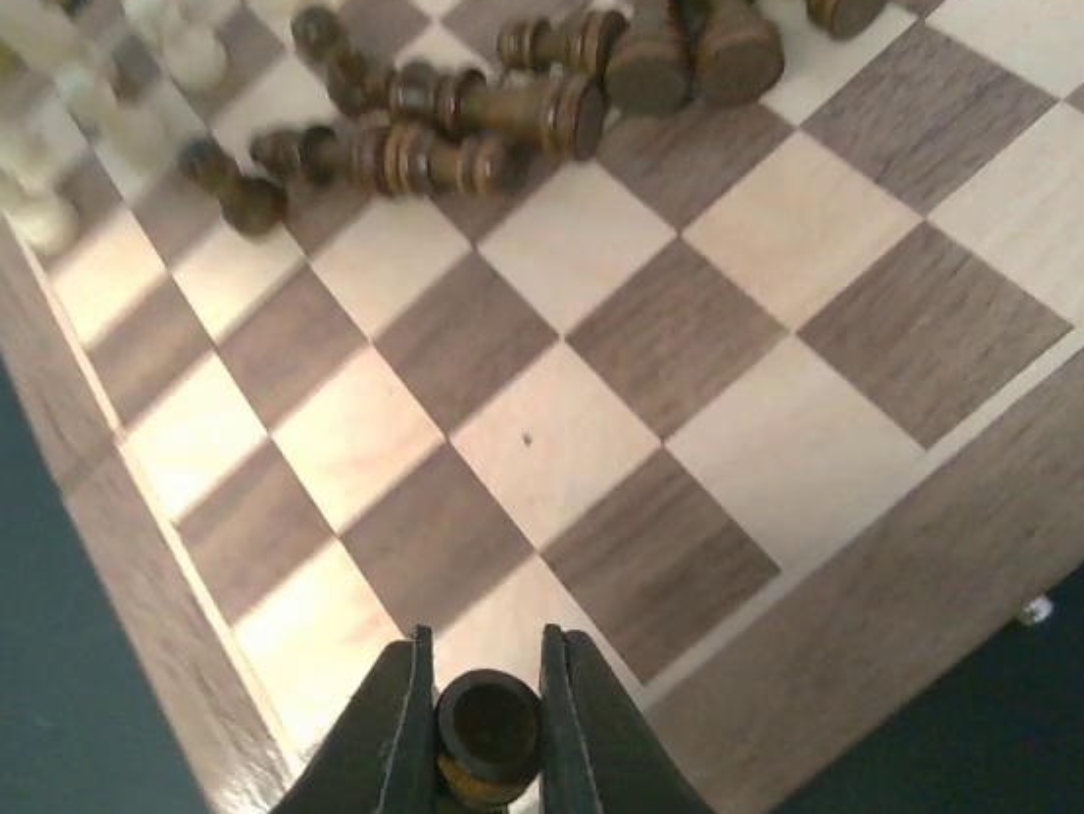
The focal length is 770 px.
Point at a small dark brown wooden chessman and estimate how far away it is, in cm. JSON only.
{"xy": [255, 204], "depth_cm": 18.0}
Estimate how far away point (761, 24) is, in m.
0.141
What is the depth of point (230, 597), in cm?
16.3
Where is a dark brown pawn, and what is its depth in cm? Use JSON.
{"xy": [738, 48], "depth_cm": 14.1}
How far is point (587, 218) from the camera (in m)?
0.159
